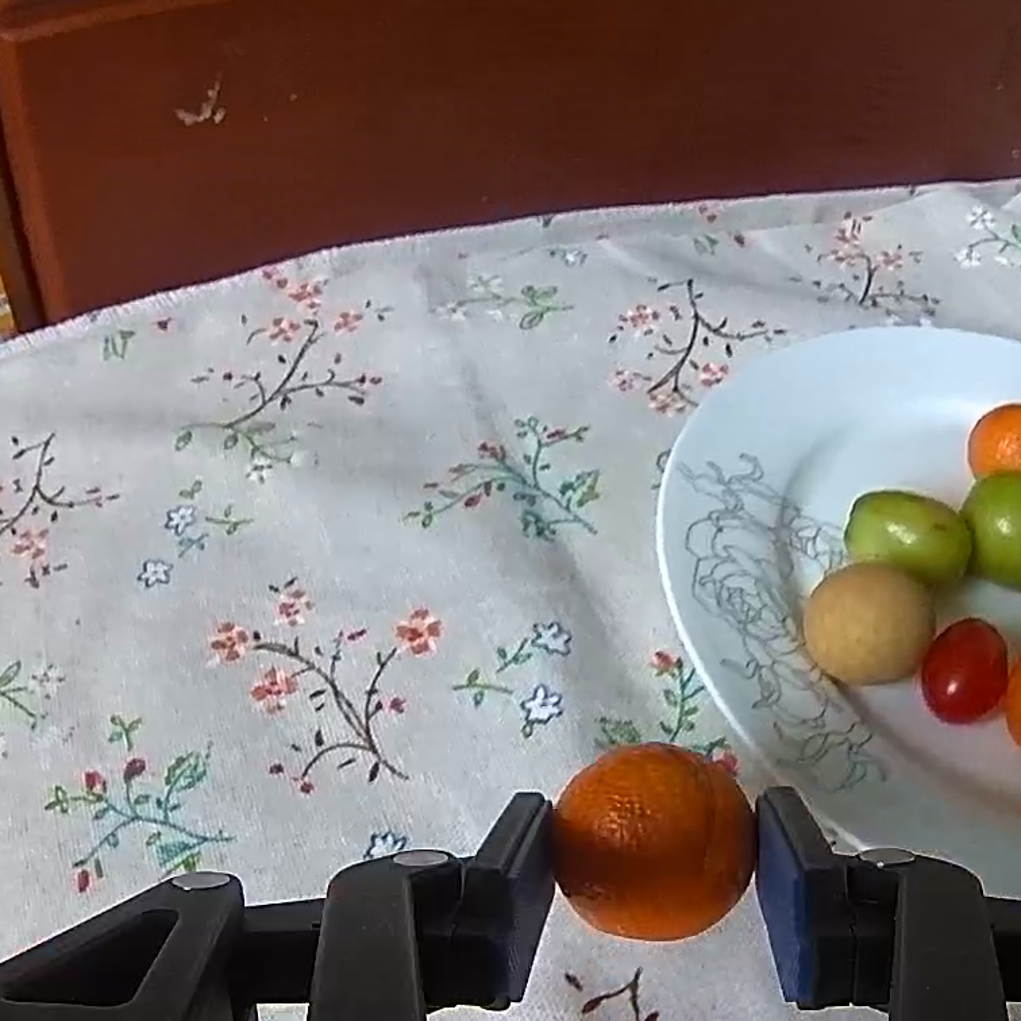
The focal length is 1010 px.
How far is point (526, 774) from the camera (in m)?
0.20
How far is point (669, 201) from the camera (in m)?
0.35
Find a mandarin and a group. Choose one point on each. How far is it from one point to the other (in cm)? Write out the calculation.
Mandarin: at (655, 843), depth ≈ 13.6 cm
Group: at (867, 623), depth ≈ 21.1 cm
Difference in the image plane ≈ 5.2 cm
Depth difference = 21.1 - 13.6 = 7.5 cm
Distance = sqrt(difference in the image plane^2 + depth difference^2) = sqrt(5.2^2 + 7.5^2) = 9.1 cm
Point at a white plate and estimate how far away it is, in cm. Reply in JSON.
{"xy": [797, 478], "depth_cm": 26.6}
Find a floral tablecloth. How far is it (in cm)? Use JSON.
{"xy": [122, 586], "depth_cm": 22.2}
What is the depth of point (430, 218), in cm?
31.2
